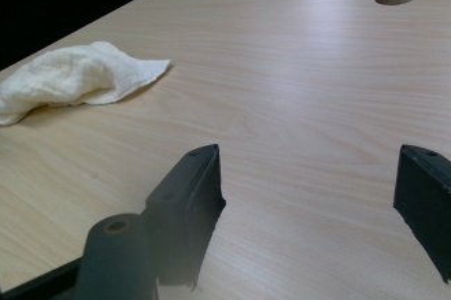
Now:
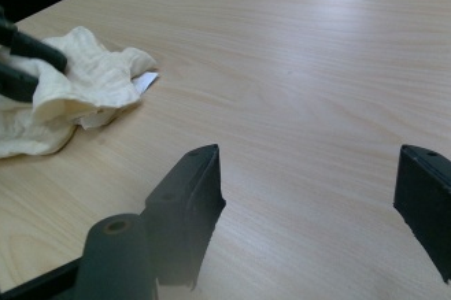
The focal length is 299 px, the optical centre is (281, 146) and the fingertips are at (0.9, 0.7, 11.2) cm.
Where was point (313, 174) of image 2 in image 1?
[295, 197]
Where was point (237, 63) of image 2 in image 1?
[223, 94]
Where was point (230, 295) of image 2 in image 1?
out of view
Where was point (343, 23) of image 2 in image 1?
[323, 52]
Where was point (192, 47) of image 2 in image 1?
[181, 80]
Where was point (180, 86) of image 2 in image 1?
[169, 119]
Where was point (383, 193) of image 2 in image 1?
[361, 212]
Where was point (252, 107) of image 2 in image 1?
[237, 135]
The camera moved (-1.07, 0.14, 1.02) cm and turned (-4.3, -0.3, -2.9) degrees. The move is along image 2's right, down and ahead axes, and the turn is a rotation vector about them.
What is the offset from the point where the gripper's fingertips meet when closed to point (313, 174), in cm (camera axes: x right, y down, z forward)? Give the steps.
In image 1: (295, 197)
Lens distortion: small
With the camera's turn undone = (295, 197) rotated by (4.3, 0.3, 2.9) degrees = (294, 175)
Shift in x = 294 - 313 = -19 px
Pixels from centre = 294 - 281 = 13 px
Depth = (focal length * move right - pixels from centre * move ahead) / shift = (299 * (-1.07) - 13 * 1.02) / (-19) = (-319.93 - 13.26) / (-19) = -333.19 / (-19) = 17.5 cm
Right of the camera = (x - centre x) * depth / focal length = (313 - 281) * 17.5 / 299 = 1.9 cm
Down from the camera = (y - centre y) * depth / focal length = (174 - 146) * 17.5 / 299 = 1.6 cm
Offset = (right, down, depth) - fingertips = (1.9, 1.6, 17.5) - (0.9, 0.7, 11.2) = (1.0, 0.9, 6.3) cm
Would the fingertips close on that exact spot? no
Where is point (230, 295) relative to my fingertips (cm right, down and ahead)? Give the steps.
In image 1: out of view, so can't triangulate
Depth by eye ~ 14.0 cm
Right of the camera = (x - centre x) * depth / focal length = (230 - 281) * 14.0 / 299 = -2.4 cm
Down from the camera = (y - centre y) * depth / focal length = (295 - 146) * 14.0 / 299 = 7.0 cm
Offset = (right, down, depth) - fingertips = (-2.4, 7.0, 14.0) - (0.9, 0.7, 11.2) = (-3.3, 6.3, 2.8) cm
Would the fingertips close on that exact spot? no
